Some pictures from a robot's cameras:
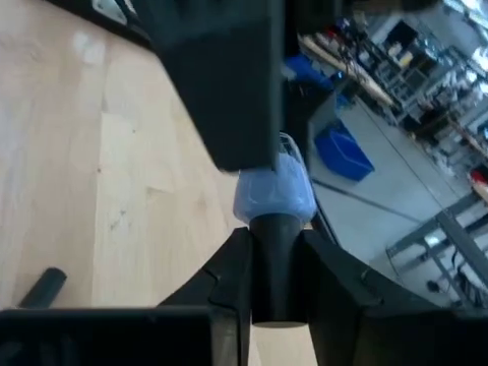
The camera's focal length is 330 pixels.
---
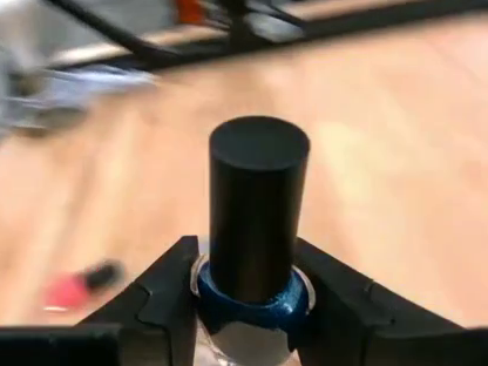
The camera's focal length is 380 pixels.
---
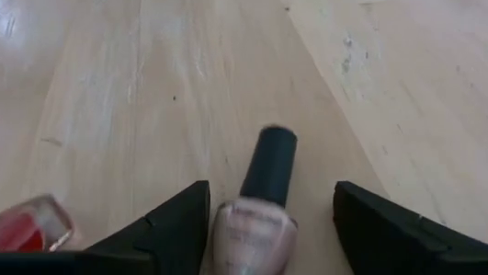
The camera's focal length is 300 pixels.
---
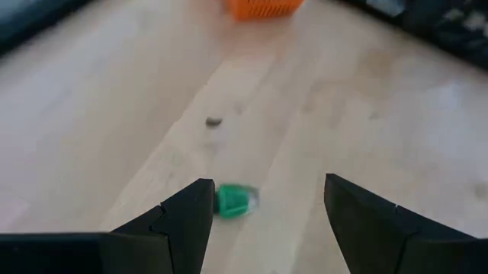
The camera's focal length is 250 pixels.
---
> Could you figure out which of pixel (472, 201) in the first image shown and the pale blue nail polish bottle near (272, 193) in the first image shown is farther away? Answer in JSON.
{"result": "pixel (472, 201) in the first image shown"}
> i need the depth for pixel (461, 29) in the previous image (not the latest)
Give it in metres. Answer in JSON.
{"result_m": 0.14}
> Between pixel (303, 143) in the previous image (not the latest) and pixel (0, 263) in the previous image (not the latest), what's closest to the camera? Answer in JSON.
{"result": "pixel (0, 263) in the previous image (not the latest)"}
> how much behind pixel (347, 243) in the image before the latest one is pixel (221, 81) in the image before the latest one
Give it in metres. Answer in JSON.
{"result_m": 0.04}
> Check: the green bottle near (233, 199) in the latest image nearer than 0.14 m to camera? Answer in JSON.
{"result": false}
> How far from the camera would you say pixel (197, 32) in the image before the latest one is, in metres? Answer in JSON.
{"result_m": 0.14}
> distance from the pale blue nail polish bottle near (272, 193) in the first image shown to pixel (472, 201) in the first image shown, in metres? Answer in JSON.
{"result_m": 2.73}
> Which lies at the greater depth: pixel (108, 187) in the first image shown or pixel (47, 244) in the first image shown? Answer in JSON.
{"result": "pixel (108, 187) in the first image shown"}
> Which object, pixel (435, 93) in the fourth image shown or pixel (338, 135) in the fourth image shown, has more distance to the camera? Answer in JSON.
{"result": "pixel (435, 93) in the fourth image shown"}
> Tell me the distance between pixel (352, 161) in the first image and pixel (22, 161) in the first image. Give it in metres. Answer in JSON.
{"result_m": 2.99}
